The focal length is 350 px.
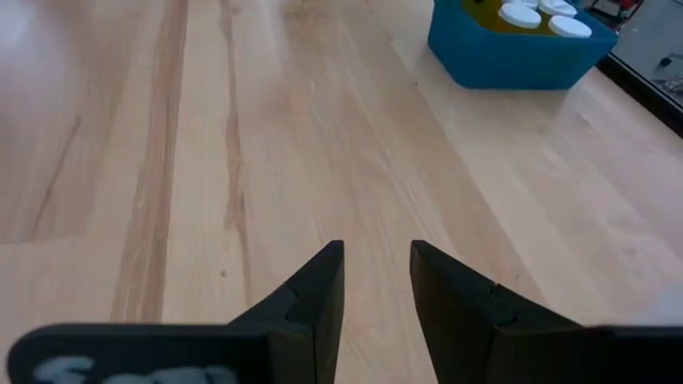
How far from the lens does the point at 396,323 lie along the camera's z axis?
0.201 metres

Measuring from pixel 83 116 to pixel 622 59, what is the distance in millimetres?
616

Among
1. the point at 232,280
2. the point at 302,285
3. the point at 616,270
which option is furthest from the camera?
the point at 616,270

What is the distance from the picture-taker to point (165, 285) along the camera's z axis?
0.193m

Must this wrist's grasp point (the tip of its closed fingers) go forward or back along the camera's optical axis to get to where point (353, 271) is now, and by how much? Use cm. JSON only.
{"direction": "forward", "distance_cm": 10.8}

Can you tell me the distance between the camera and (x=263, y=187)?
0.249 m

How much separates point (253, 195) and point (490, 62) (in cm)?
28.1

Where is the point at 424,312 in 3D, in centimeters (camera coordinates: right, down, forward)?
(2.1, 3.1, 9.1)

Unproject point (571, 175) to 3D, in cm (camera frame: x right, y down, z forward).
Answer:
(21.0, -1.7, 31.6)

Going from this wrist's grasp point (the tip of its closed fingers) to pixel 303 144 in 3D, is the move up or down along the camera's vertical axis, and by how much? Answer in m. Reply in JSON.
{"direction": "up", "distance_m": 0.059}

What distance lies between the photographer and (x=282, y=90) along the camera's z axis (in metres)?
0.328

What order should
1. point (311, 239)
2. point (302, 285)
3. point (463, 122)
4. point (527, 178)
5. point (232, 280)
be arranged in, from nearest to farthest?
point (302, 285) < point (232, 280) < point (311, 239) < point (527, 178) < point (463, 122)

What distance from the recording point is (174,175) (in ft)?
0.794

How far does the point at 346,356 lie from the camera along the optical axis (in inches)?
7.25

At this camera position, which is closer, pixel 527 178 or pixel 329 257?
pixel 329 257

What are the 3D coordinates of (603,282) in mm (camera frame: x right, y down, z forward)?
(185, 63, 244)

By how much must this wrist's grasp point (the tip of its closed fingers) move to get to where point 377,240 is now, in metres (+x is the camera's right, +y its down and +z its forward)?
(0.012, 0.013, 0.127)

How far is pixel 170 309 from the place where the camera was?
0.606ft

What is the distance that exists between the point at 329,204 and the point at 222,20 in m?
0.282

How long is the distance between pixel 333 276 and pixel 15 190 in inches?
9.68

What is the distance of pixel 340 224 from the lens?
0.239 metres

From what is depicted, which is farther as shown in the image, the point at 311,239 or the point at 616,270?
the point at 616,270

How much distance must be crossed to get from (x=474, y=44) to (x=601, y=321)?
0.265 meters

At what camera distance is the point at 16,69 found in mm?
285

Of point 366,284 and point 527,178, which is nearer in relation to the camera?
point 366,284

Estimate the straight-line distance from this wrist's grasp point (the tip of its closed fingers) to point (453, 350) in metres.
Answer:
0.040

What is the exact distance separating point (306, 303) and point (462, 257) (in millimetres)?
195
